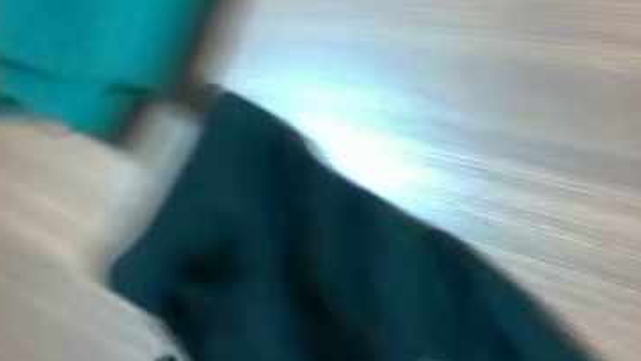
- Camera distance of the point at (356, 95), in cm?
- About 33.1 centimeters from the camera.
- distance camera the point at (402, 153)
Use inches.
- Estimated at 12.0 inches.
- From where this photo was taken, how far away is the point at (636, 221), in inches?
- The camera is 9.6 inches from the point at (636, 221).
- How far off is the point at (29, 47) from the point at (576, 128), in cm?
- Estimated: 39.6 centimeters.
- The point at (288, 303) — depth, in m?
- About 0.300 meters from the camera.
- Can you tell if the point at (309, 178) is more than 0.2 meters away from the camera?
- Yes
